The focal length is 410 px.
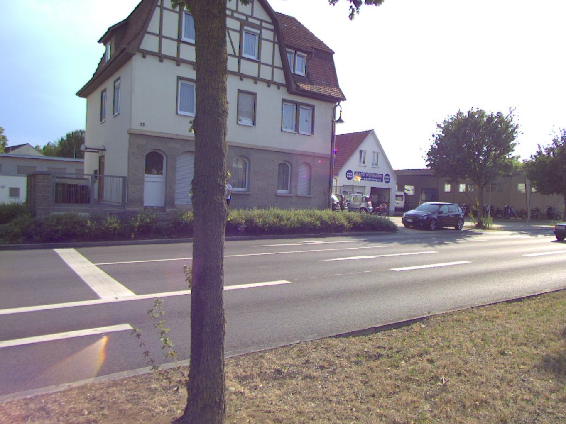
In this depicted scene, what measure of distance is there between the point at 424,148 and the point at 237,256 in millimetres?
20259

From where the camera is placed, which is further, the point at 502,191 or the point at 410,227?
the point at 502,191

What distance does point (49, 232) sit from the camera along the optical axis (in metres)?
11.9

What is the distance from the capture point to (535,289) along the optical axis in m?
6.63

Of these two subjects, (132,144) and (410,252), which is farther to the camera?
(132,144)

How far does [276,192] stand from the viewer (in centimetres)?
2041

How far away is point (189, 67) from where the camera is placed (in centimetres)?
219

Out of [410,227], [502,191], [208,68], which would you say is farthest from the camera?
[502,191]

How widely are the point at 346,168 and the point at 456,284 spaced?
30.8 m

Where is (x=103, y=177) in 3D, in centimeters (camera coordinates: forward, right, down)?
(1908, -853, -158)

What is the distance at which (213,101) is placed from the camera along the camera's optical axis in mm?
2253

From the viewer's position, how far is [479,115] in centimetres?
2541

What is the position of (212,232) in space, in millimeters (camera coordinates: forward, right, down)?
(2270, -396, 108)

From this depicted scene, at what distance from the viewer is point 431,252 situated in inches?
478

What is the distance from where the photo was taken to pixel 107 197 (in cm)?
1594

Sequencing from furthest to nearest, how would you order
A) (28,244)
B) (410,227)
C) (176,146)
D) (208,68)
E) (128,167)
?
(410,227), (176,146), (128,167), (28,244), (208,68)

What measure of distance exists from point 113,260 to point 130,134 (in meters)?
8.29

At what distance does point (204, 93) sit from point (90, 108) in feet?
72.5

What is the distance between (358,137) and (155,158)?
2283cm

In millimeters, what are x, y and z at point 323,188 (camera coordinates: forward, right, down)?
(22214, 2167, -1245)

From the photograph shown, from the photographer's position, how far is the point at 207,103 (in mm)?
2226

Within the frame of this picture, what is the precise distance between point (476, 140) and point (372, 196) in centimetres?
2012

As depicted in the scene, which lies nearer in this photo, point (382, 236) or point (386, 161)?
point (382, 236)
